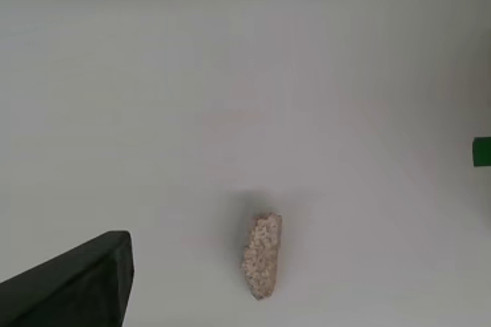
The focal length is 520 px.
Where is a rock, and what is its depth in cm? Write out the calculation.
Location: (264, 237)
Endpoints: (256, 298), (265, 214)
Apparent span = sqrt((265 - 256)^2 + (298 - 214)^2) = 84 px
True span: about 6.5 cm
Distance from the camera = focal length * true span / apparent span = 520 * 6.5 / 84 = 40.2 cm
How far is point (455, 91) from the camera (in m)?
0.451
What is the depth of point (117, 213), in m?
0.420
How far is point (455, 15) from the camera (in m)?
0.457
